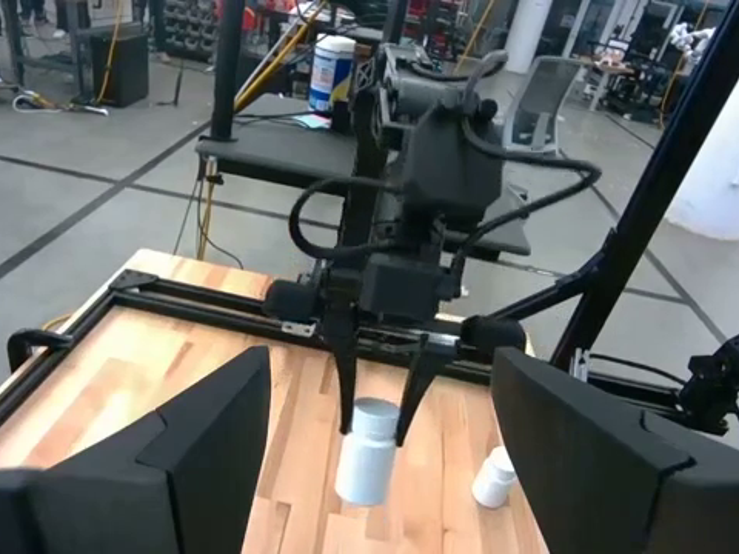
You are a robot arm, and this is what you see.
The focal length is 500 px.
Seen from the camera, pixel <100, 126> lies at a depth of 12.8 ft.
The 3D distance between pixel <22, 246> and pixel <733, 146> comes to 15.1 ft.
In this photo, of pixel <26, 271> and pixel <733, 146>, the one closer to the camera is pixel <26, 271>.
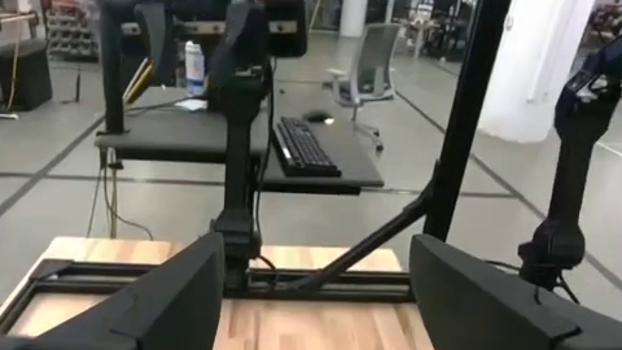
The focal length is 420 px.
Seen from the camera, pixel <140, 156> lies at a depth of 3.7 ft.
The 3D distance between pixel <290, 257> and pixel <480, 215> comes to 8.0 ft.
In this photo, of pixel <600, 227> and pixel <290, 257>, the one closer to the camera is pixel <290, 257>.
